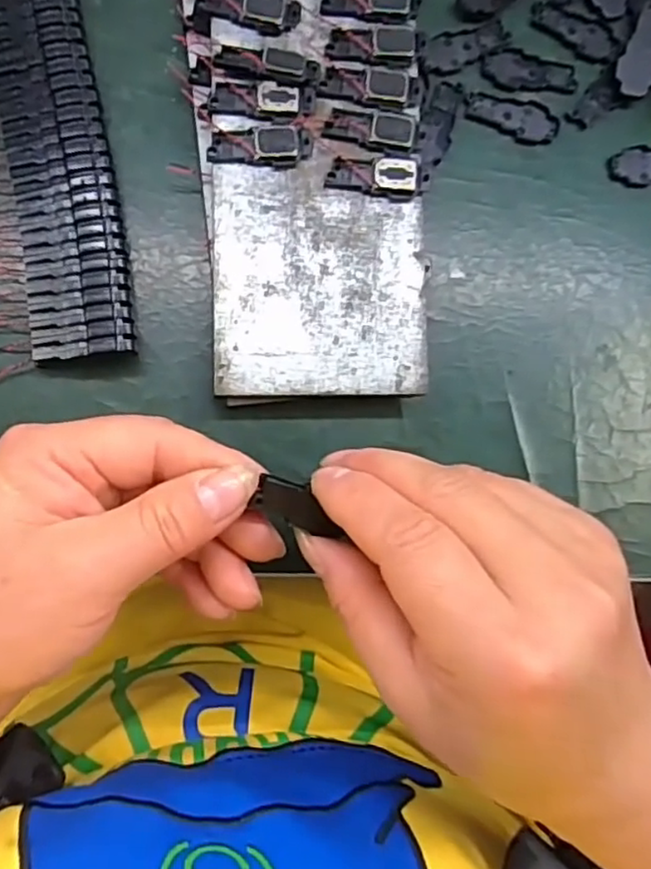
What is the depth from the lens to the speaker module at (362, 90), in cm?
25.4
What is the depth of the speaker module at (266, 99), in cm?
25.2
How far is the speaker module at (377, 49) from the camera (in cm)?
25.6
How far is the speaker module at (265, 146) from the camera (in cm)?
25.0
